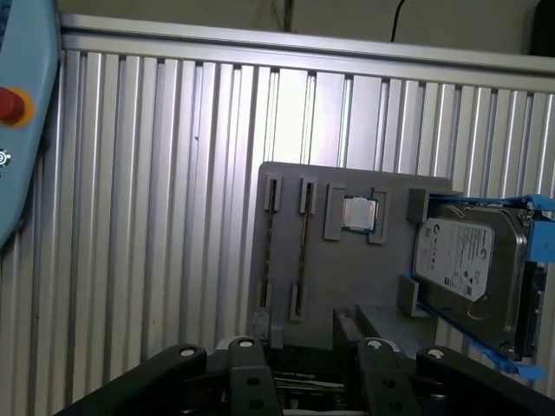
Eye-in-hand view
- What distance is the ram seen at (303, 251) from the camera at (m)? A rough figure will do. Leave out the unit.
= 0.36
- For this image, determine the depth of the point at (447, 71). Use m. A rough figure will do. Leave out the unit.
= 0.36
- Estimate depth: the point at (358, 111). Use m. A rough figure will do. Leave out the unit.
= 0.36
- is the point at (159, 46) further away than 0.53 m from cam
Reply YES or NO.
= NO
